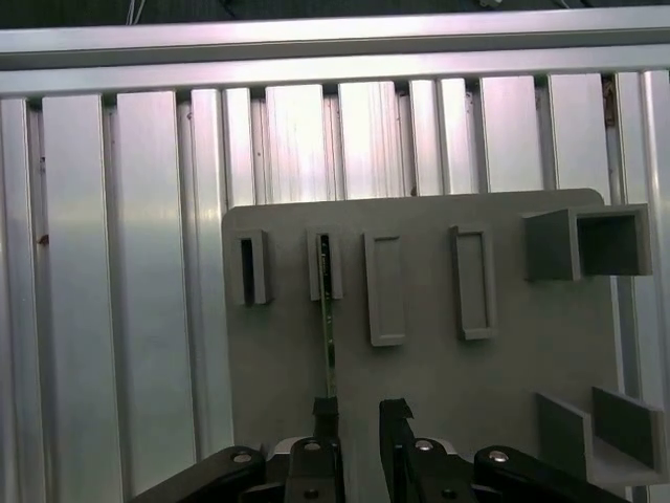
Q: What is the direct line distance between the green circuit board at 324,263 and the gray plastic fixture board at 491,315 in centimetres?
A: approx 9cm
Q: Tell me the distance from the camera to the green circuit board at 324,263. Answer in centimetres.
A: Estimated at 20cm.
